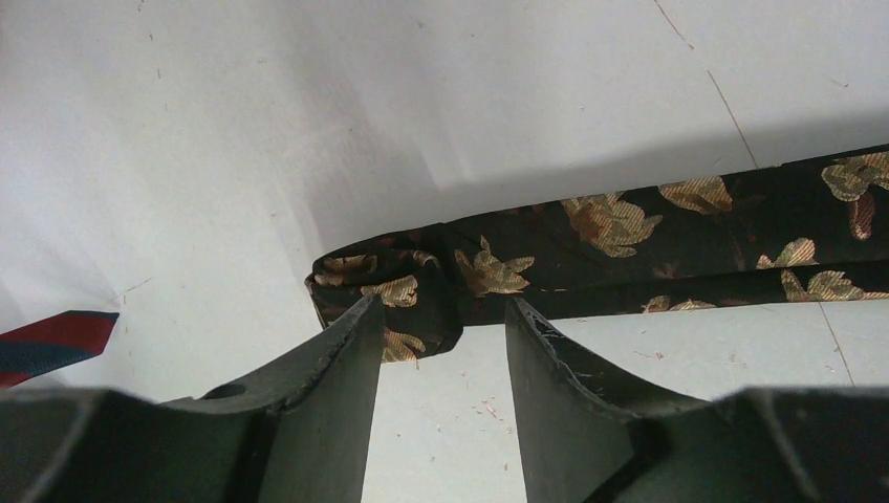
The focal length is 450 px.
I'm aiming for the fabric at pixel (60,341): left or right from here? left
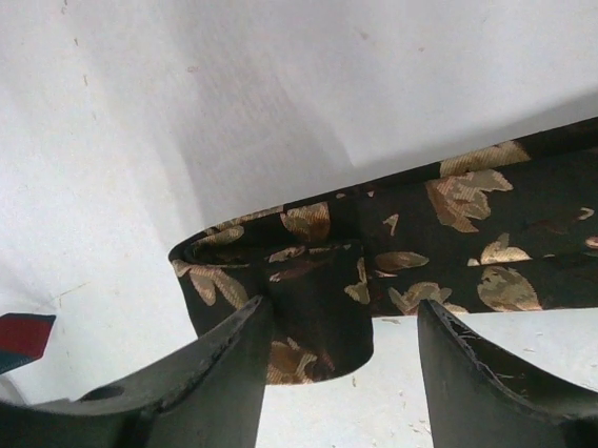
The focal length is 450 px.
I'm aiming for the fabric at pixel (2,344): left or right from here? left
